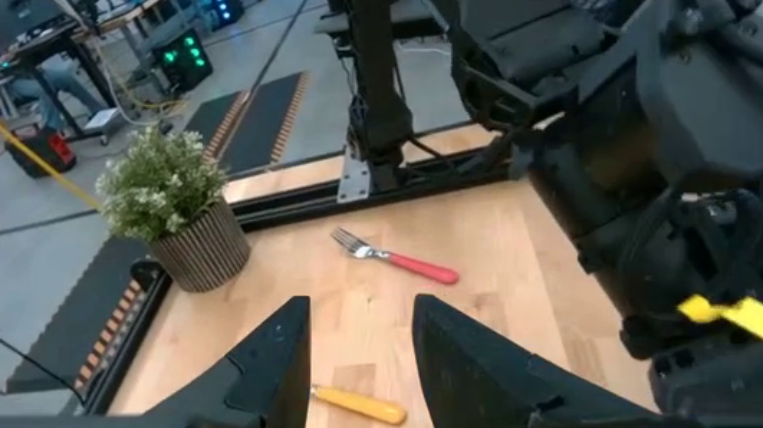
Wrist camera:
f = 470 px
Width across the plant at (160, 187), please.
=> I'd say 15.9 cm.
Distance of the plant at (160, 187) from the lens?
=> Looks like 59.5 cm.
Estimate the distance from the camera to the fork at (361, 249).
=> Looks like 64.3 cm.
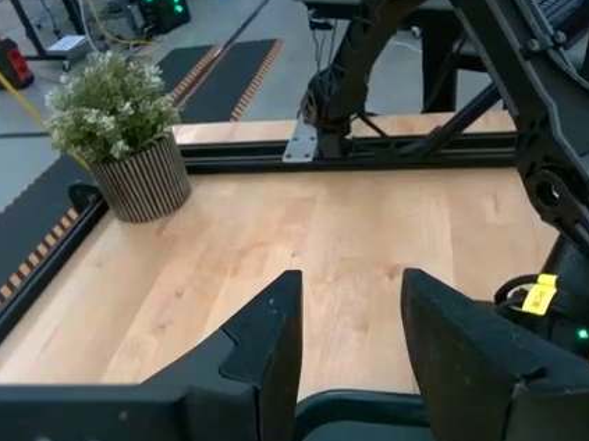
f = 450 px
Distance of the plant at (114, 114) from the lens?
=> Looks like 58.2 cm.
